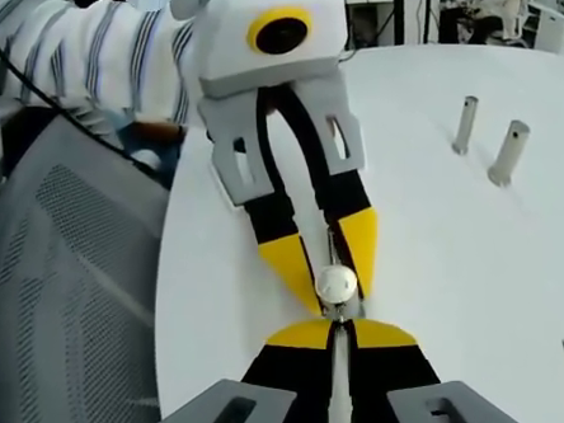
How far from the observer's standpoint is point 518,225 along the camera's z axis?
16.0cm

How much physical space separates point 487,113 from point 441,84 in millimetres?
90

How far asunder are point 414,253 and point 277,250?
111mm

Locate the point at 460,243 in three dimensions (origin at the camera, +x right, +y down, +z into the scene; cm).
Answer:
(13.4, 2.6, 17.0)

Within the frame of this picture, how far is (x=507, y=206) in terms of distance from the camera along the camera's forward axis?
174 millimetres

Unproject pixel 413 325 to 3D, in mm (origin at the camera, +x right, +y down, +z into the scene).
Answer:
(82, 76, 147)

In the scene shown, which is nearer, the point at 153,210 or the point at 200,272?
the point at 200,272

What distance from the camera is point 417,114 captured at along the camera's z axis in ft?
0.904

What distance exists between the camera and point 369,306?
0.540ft

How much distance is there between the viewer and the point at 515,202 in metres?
0.173

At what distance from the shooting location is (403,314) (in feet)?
0.507

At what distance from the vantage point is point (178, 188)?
0.289 metres

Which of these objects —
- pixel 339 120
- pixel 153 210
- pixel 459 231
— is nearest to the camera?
pixel 339 120

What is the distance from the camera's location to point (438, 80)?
12.50 inches

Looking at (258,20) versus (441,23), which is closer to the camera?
(258,20)

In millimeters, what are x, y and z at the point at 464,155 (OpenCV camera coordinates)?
(181, -56, 220)

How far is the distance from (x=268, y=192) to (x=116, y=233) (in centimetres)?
18.1

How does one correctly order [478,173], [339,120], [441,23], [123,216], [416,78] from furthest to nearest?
[441,23] → [416,78] → [123,216] → [478,173] → [339,120]

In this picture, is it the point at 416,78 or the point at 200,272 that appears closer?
the point at 200,272

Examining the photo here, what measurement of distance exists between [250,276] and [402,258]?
11.4 centimetres

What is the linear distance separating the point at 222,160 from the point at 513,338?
0.214 meters

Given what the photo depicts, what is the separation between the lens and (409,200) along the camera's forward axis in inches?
8.14

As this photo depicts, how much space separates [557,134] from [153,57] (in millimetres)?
461
